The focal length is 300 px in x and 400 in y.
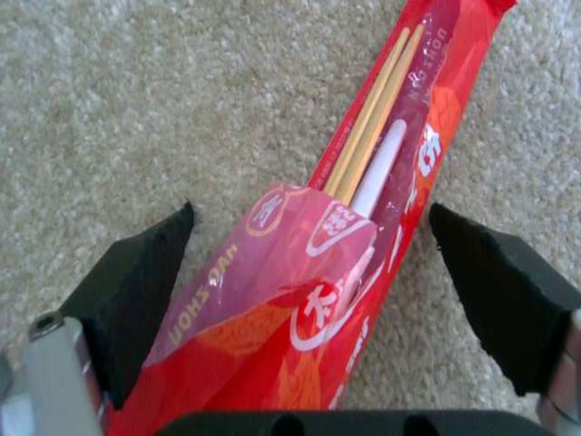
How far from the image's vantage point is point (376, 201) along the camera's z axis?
0.360ft

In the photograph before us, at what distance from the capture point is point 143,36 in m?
0.14

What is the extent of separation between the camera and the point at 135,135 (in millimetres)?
129

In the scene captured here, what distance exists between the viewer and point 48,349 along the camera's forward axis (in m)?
0.06

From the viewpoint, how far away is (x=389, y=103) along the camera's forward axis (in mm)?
122

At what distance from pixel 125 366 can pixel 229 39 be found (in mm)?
112

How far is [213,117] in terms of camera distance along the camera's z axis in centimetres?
13.3

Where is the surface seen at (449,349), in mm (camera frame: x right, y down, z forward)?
(67, 42, 122)

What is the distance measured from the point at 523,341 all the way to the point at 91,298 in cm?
11.3

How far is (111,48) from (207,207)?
7.2 centimetres

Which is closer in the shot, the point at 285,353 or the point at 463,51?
the point at 285,353

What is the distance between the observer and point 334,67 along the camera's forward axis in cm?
14.0

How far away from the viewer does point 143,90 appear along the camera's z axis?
13.2cm

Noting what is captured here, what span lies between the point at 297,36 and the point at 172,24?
59mm

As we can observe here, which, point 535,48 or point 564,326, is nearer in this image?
point 564,326

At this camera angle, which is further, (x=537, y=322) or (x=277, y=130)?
(x=277, y=130)

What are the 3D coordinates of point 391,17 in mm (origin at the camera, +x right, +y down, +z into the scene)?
(51, -75, 149)

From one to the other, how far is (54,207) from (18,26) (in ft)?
0.22

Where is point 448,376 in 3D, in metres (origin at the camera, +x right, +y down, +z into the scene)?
(0.065, 0.050, 0.121)

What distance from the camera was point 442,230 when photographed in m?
0.12

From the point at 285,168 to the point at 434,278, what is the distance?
2.92 inches
